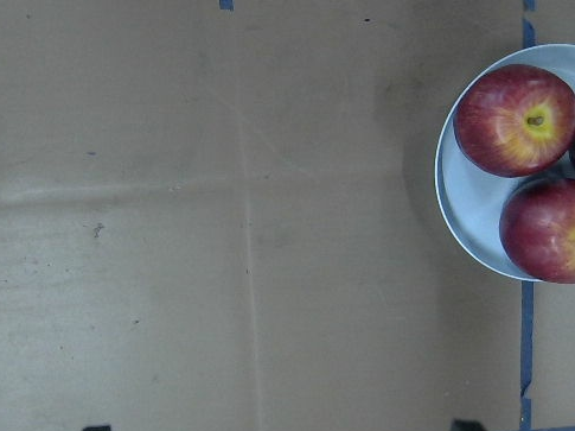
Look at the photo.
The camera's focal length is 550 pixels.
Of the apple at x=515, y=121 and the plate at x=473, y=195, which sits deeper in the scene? The plate is further.
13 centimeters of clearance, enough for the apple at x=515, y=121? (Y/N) Y
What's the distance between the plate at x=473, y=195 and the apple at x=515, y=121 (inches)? It's about 3.3 inches.
